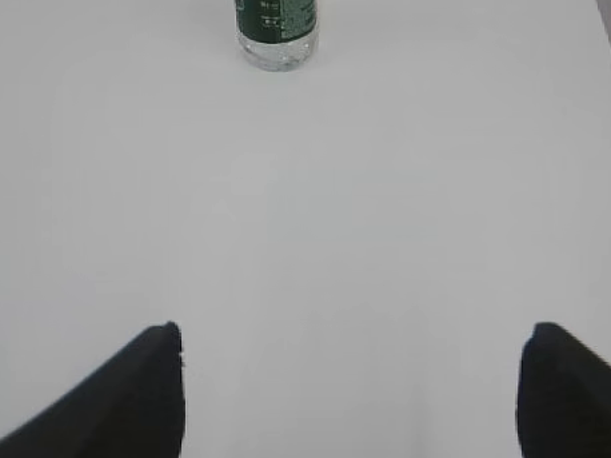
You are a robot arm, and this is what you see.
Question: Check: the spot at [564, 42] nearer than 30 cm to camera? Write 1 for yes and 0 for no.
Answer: 0

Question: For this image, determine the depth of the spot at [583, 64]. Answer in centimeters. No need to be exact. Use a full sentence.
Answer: From the viewpoint of this photo, the spot at [583, 64] is 51 cm away.

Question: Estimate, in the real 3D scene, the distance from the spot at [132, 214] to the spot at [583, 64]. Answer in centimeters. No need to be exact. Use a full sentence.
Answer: The distance separating the spot at [132, 214] and the spot at [583, 64] is roughly 37 cm.

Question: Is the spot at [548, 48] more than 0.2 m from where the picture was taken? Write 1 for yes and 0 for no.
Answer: 1

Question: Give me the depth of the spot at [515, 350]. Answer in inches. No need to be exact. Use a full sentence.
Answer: The camera is separated from the spot at [515, 350] by 15 in.

